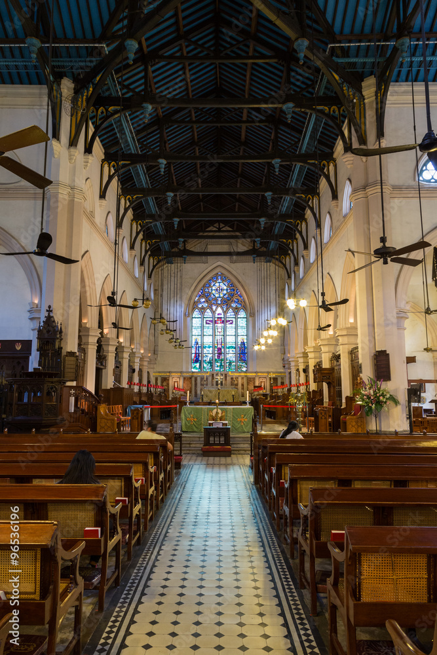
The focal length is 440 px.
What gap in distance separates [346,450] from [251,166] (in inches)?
633

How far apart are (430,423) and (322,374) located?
4.46 meters

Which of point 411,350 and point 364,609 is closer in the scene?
point 364,609

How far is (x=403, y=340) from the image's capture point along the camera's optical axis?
1162 cm

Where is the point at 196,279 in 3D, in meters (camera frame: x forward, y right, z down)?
(27.80, -1.36, -3.02)

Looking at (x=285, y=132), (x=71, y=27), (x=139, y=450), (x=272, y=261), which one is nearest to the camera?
(x=139, y=450)

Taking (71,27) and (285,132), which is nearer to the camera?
(71,27)

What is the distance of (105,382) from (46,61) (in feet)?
34.8

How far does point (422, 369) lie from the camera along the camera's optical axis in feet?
61.2

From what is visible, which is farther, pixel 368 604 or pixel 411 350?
pixel 411 350

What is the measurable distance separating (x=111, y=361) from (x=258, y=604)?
13.9 meters

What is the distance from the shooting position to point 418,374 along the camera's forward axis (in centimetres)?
1850

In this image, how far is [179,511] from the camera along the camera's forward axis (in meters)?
6.38

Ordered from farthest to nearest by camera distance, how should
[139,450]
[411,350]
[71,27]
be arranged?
[411,350] > [71,27] > [139,450]

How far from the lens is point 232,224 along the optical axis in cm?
2727

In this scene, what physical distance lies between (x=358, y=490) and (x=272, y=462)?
2.86 meters

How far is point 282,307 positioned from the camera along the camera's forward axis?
88.9 ft

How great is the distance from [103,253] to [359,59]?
31.3 feet

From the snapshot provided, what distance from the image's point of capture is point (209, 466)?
10219 mm

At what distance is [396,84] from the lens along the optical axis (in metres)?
11.8

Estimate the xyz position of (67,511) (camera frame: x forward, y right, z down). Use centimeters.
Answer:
(336, -114, 140)

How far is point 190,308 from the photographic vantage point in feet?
91.5

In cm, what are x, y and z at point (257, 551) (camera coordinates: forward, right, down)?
(475, 41, 241)
